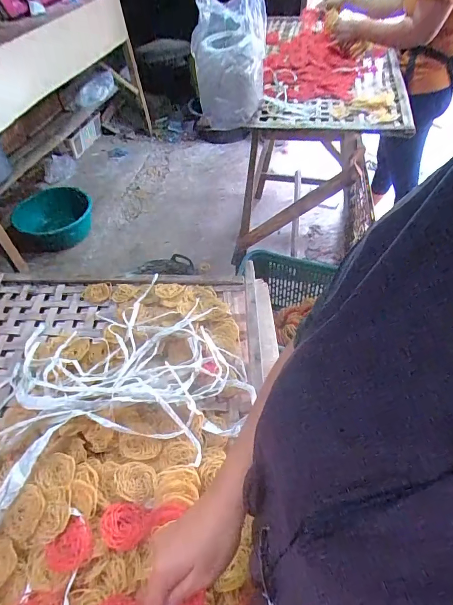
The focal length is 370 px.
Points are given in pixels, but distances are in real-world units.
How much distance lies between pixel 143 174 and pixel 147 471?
1990 millimetres

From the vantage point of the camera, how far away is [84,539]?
0.494m

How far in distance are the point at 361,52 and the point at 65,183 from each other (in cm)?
180.4

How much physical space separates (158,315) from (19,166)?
1.719m

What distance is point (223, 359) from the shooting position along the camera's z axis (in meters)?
0.687

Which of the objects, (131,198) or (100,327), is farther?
(131,198)

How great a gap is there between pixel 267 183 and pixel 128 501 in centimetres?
167.1

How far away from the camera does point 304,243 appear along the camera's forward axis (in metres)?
1.866

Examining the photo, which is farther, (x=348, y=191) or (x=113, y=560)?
(x=348, y=191)

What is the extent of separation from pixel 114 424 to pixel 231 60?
0.813 metres

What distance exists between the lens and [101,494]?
54.2 cm

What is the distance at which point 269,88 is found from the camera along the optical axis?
1.117m

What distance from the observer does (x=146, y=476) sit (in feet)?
1.858

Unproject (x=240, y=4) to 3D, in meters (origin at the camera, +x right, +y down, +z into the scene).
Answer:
(0.029, -0.620, 0.782)

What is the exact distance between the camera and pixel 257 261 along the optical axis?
1435mm

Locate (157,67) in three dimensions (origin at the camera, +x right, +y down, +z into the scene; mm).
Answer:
(-385, -1302, 2086)

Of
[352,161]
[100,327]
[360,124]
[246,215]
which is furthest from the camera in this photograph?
[246,215]

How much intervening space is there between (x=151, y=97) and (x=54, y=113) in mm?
704

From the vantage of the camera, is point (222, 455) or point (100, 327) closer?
point (222, 455)

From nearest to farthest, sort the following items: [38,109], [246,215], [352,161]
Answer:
[352,161] → [246,215] → [38,109]

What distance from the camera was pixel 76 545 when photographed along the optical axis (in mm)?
489

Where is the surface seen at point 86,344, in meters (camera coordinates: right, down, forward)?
(-0.271, 0.082, 0.724)

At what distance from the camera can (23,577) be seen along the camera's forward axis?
0.483m
